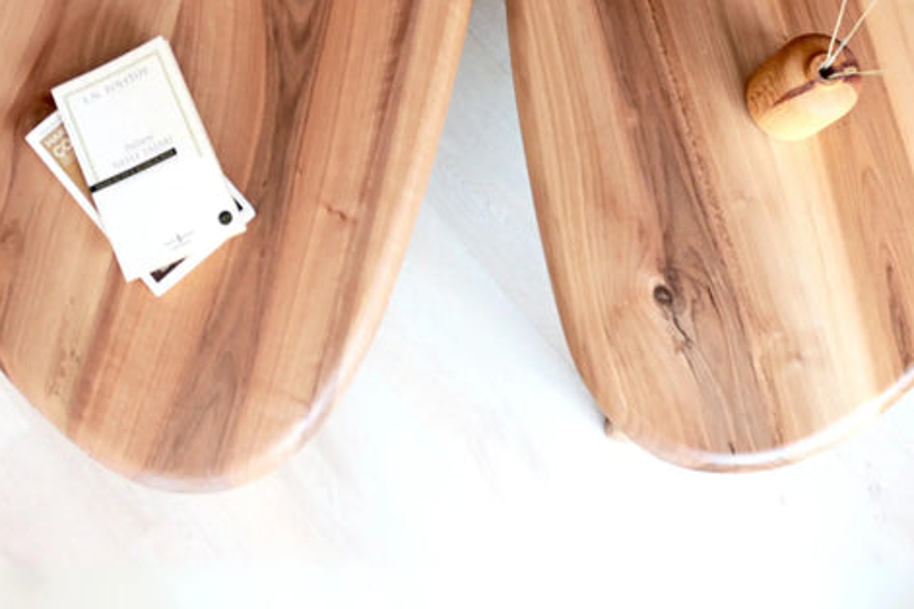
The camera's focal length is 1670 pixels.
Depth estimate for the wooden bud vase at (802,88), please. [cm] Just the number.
146.8
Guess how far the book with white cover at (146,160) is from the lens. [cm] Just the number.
148.9
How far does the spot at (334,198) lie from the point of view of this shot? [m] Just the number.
1.492
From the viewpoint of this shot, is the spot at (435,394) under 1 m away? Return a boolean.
false
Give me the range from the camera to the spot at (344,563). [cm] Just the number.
182.5
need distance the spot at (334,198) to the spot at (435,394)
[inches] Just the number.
18.0
